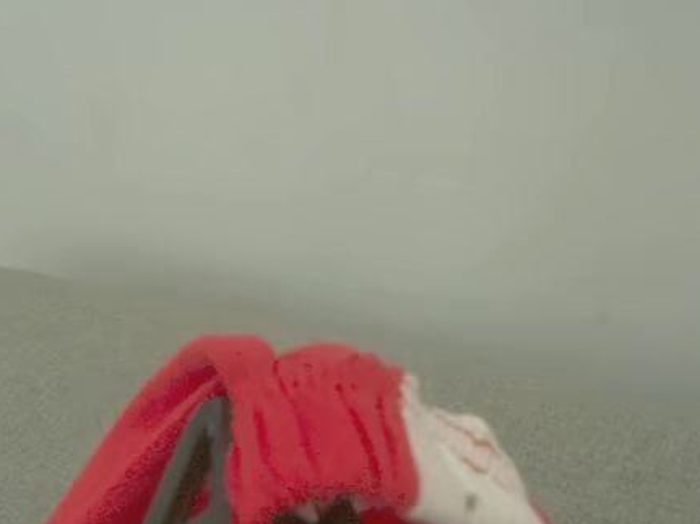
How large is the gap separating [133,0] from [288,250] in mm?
162

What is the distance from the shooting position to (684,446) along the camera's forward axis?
0.270m

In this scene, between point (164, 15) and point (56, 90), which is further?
point (56, 90)

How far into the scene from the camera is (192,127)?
0.481 m

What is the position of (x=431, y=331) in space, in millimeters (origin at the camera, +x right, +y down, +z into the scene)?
(48, 42, 477)

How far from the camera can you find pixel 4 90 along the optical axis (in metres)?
0.535

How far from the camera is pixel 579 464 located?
0.875ft

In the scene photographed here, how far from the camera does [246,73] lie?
0.446 metres

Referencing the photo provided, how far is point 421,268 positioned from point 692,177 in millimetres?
146

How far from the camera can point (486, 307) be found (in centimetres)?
45.2

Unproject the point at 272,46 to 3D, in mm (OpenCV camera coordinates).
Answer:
(-41, -109, 432)

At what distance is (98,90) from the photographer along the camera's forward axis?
0.499 m

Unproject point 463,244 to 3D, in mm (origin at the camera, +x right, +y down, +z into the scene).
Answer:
(60, -8, 440)

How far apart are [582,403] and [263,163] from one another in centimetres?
24.5

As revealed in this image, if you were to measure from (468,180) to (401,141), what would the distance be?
39 mm

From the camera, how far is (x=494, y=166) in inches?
16.10

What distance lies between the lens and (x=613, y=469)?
26.4 centimetres

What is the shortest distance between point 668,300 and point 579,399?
12.8cm

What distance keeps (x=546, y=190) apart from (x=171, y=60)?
0.715 feet
